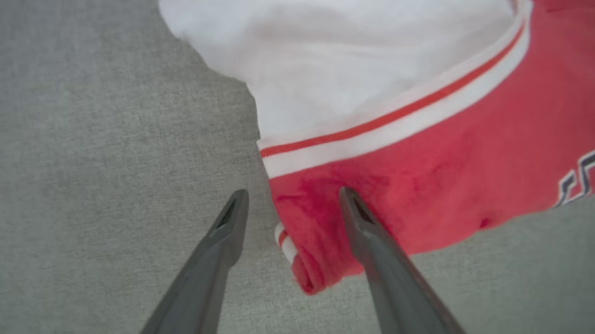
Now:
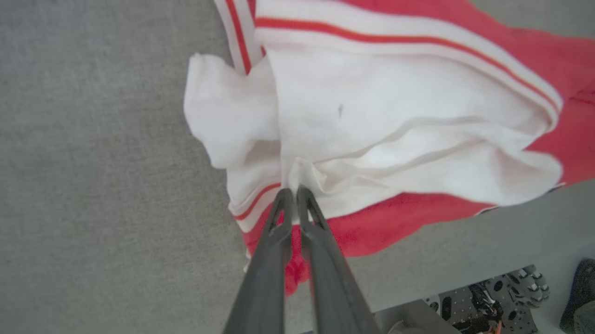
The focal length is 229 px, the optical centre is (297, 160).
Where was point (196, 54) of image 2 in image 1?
moved
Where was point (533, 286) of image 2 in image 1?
out of view
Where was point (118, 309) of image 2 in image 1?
out of view
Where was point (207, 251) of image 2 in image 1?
out of view
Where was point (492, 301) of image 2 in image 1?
out of view
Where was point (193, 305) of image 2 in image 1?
out of view
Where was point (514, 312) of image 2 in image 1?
out of view
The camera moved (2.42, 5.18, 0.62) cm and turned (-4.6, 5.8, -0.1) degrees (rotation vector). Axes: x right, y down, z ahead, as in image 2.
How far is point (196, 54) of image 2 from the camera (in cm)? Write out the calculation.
Same point in image 1: it moved, so can't triangulate
Depth by eye ≈ 10.9 cm
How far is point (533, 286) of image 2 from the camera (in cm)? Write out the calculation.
Same point in image 1: out of view, so can't triangulate
Depth by eye ≈ 47.5 cm
